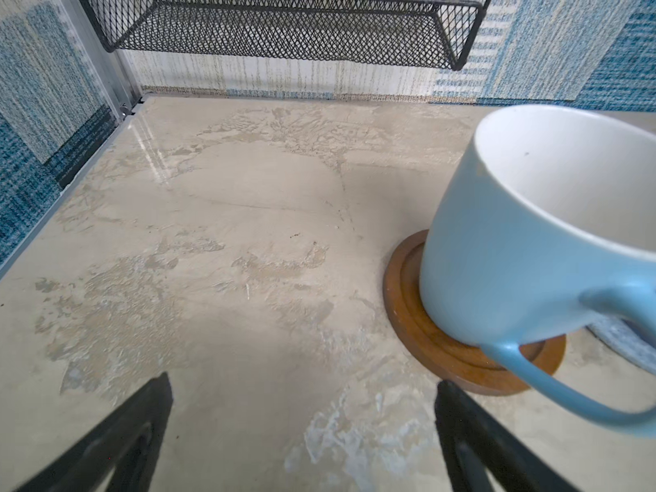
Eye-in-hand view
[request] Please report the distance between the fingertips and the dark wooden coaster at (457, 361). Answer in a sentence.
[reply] Measured from the fingertips, the dark wooden coaster at (457, 361) is 11.3 cm away.
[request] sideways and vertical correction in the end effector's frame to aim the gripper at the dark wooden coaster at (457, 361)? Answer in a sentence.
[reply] To center the dark wooden coaster at (457, 361) on the tool axis, the gripper moves 9.2 cm to the right and 4.3 cm down.
